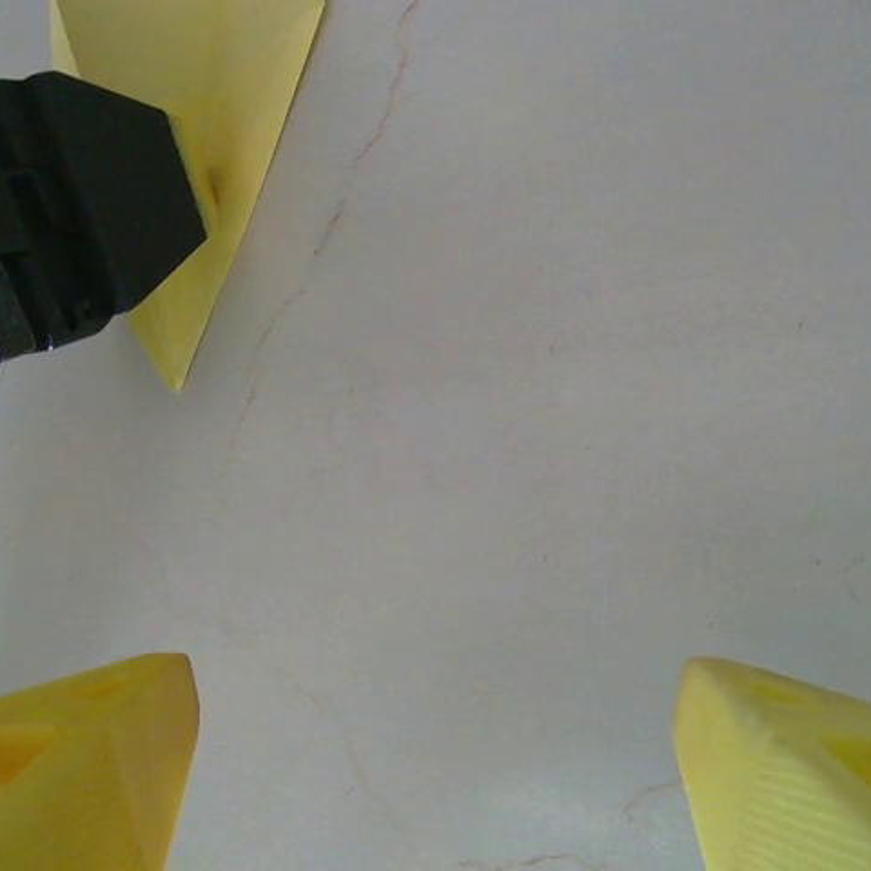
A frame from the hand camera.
How would you describe where the paper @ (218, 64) is, relative to the fingers, on all three gripper axes? (in millimeters) Leave out the unit. Positive means left and up and forward.
(72, 77, 193)
